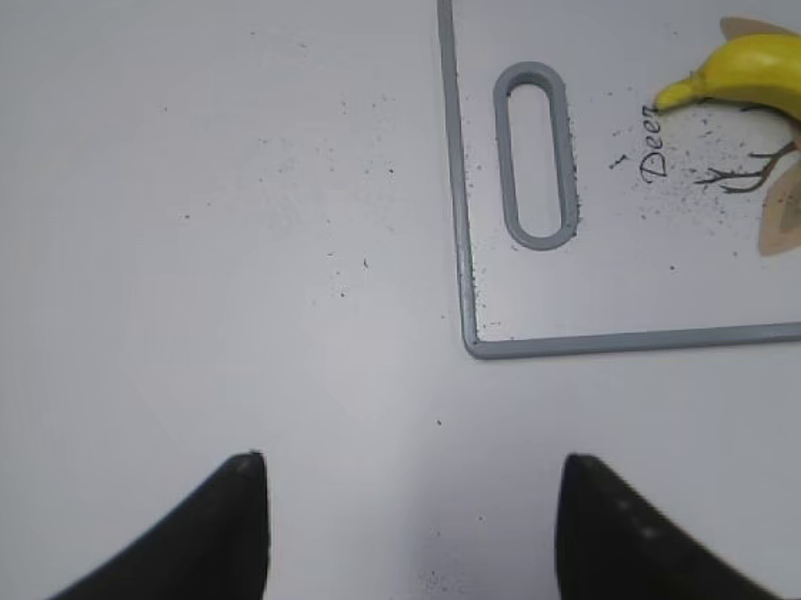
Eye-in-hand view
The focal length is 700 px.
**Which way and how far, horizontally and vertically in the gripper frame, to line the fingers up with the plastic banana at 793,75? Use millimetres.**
right by 197 mm and up by 64 mm

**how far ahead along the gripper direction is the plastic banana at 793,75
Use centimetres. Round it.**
28 cm

